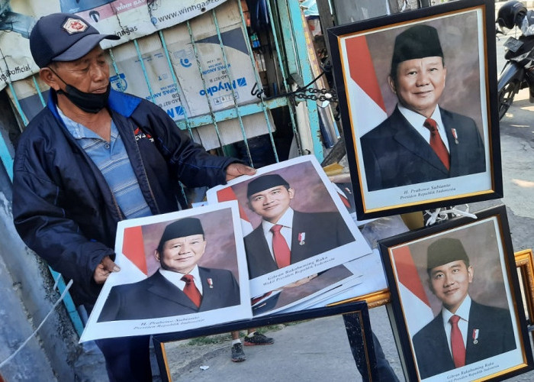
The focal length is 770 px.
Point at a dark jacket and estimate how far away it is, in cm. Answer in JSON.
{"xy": [85, 194], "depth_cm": 210.2}
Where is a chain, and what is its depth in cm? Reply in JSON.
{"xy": [302, 92], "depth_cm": 267.4}
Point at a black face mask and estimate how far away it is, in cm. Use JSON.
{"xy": [85, 97], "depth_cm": 209.0}
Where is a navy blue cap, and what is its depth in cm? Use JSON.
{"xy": [63, 38], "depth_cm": 203.0}
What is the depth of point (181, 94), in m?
2.681
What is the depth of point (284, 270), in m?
1.792
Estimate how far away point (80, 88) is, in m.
2.082
